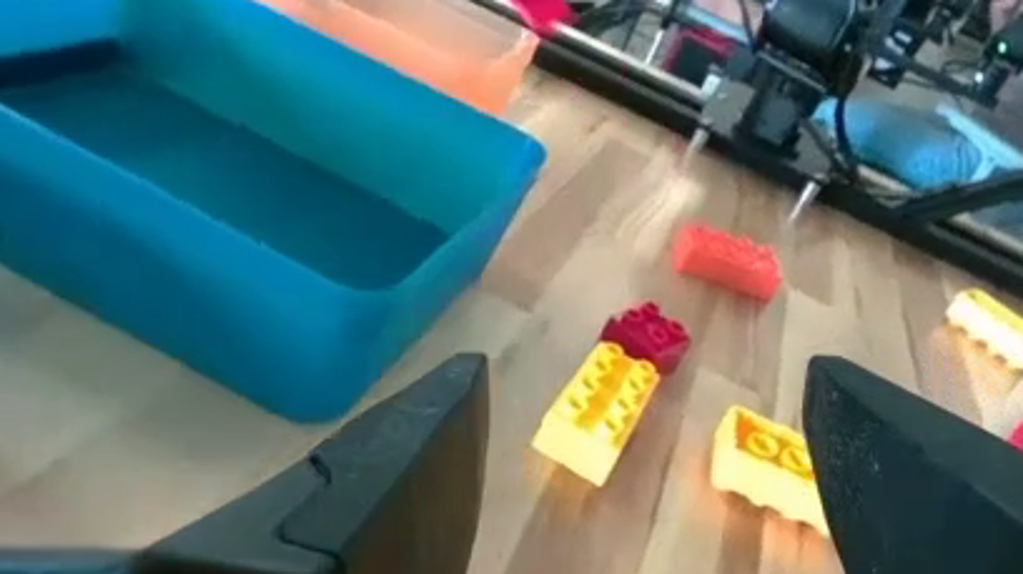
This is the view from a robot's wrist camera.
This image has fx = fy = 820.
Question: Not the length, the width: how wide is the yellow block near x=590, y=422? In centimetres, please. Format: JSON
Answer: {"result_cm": 3.2}

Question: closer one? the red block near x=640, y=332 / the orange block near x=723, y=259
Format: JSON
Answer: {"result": "red block"}

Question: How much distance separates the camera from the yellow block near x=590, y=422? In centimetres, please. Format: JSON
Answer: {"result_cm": 31.6}

